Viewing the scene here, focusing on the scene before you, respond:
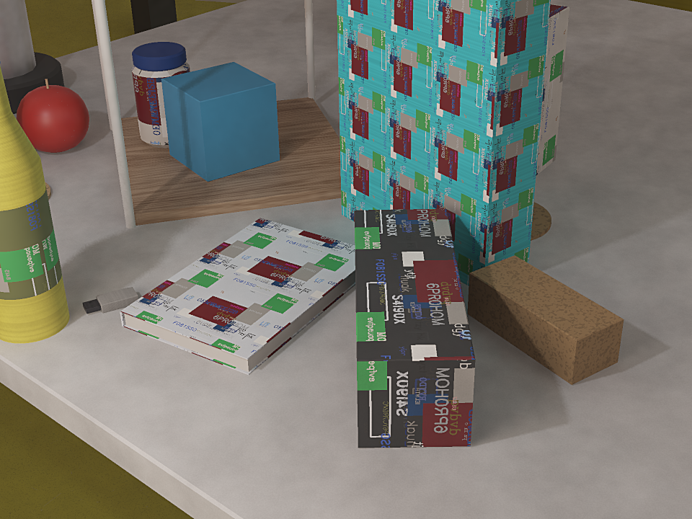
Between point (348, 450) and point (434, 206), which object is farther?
point (434, 206)

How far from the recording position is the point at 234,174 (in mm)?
1017

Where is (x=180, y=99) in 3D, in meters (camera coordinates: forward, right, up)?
(0.995, -0.163, 0.157)

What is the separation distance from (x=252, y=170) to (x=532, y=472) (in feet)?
1.608

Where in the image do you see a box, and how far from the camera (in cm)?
[411,332], 65.9 cm

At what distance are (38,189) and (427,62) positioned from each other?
1.024ft

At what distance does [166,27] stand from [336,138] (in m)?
0.524

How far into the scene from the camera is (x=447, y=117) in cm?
79.6

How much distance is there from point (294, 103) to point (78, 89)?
29.1 centimetres

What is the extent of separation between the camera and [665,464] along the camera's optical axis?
0.650m

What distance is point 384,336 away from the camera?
65.5 centimetres

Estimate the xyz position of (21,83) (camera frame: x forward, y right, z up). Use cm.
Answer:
(119.3, -38.4, 20.7)

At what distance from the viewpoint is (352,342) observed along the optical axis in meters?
0.776

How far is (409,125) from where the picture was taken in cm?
83.6

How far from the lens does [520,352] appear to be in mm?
761

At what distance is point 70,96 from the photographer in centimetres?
107.5

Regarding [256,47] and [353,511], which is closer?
[353,511]

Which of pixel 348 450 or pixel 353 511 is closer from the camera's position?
pixel 353 511
